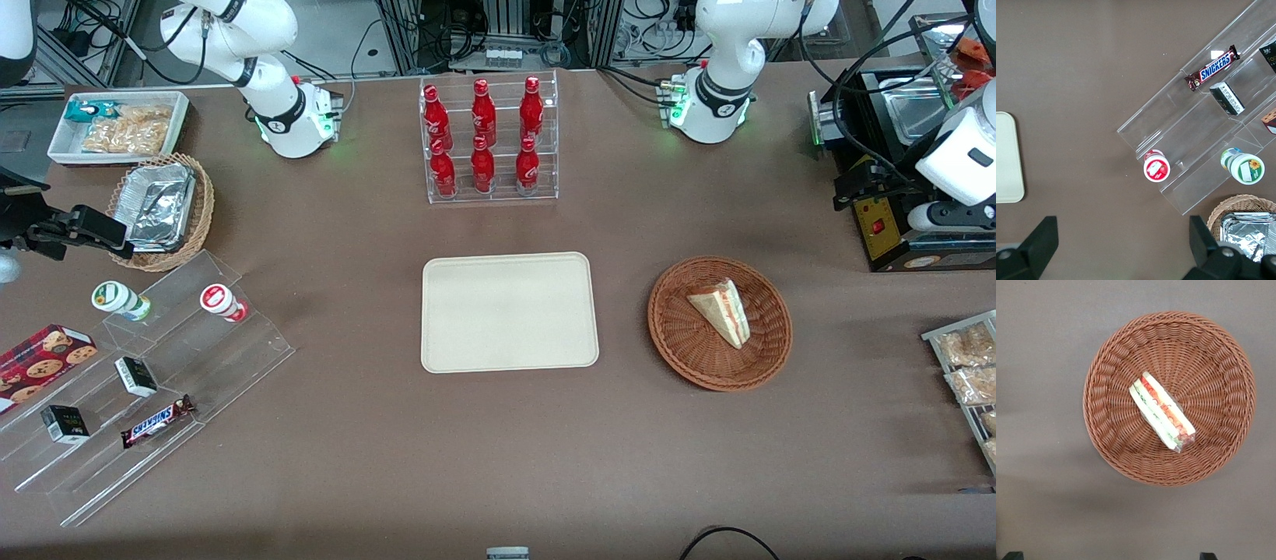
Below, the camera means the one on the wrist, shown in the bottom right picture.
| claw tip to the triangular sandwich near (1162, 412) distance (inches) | 13.4 |
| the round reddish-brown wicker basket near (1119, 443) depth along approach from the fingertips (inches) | 16.1 |
